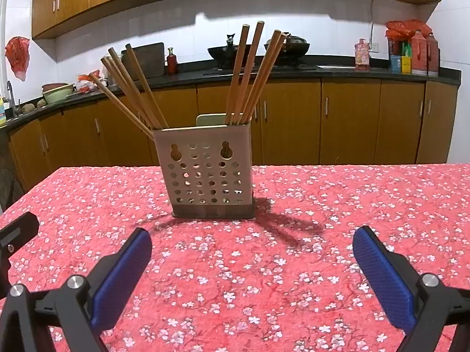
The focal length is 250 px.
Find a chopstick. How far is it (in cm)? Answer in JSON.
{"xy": [237, 76], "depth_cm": 25.2}
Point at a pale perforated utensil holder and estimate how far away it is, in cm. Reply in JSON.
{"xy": [206, 162], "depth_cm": 32.5}
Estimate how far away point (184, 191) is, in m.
0.348
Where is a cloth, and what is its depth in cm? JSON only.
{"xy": [257, 318], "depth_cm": 20.4}
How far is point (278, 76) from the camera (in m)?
1.382
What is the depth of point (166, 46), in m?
1.808
